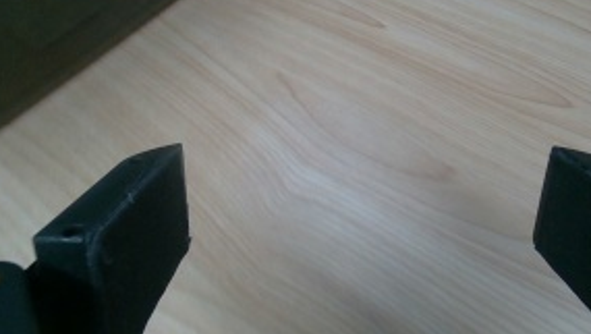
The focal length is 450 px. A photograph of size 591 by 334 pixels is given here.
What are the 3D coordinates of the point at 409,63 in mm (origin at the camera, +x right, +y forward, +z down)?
(57, 219, -51)

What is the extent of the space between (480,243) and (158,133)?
0.15 metres

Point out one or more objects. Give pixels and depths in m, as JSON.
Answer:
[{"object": "container", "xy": [34, 5], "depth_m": 0.284}]

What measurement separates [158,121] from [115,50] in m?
0.06

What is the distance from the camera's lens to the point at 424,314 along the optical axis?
0.517ft

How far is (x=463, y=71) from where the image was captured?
21.2cm

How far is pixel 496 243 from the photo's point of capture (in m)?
0.17

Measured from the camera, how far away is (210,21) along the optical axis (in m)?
0.25

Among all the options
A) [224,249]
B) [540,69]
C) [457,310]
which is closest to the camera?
[457,310]

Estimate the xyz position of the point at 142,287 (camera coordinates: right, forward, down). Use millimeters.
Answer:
(-27, 80, 21)

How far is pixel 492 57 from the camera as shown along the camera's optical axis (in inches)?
8.43

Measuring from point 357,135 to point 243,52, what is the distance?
3.19 inches

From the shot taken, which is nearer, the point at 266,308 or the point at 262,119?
the point at 266,308

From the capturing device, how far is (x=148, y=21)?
0.857 feet

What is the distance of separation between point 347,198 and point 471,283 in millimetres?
57

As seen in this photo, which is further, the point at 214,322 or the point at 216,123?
the point at 216,123

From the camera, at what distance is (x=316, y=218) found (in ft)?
0.60

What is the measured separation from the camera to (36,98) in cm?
24.0
